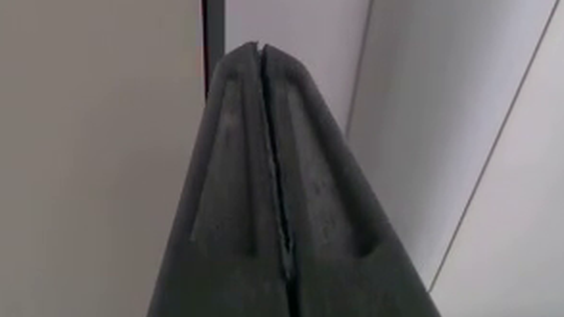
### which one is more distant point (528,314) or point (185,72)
Point (528,314).

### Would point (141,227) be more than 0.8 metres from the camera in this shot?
No.

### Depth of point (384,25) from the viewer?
0.70 metres.

